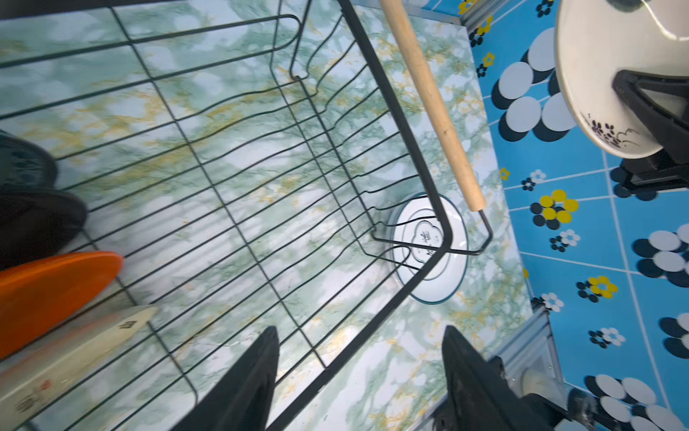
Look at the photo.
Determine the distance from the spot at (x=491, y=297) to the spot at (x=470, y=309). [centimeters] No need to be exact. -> 7 cm
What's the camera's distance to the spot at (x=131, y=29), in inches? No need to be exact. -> 11 in
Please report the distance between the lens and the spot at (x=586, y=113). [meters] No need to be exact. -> 0.18 m
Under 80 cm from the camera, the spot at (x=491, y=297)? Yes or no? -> Yes
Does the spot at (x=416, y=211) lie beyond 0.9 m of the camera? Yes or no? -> No
